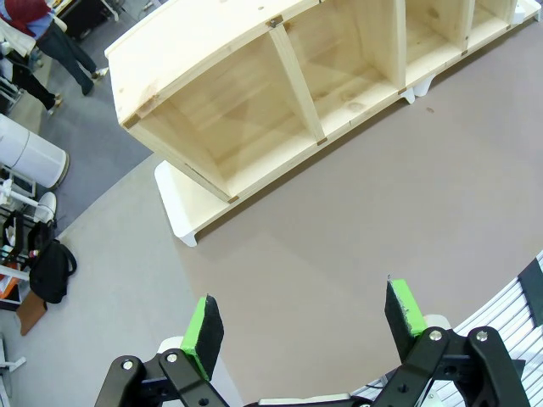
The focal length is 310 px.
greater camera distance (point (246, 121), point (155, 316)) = Point (155, 316).
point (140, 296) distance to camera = 161 cm.
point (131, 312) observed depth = 160 cm.
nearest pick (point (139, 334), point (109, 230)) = Point (139, 334).
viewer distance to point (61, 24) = 215 cm.
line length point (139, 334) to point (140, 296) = 22 cm.
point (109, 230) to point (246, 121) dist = 165 cm.
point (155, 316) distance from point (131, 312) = 19 cm.
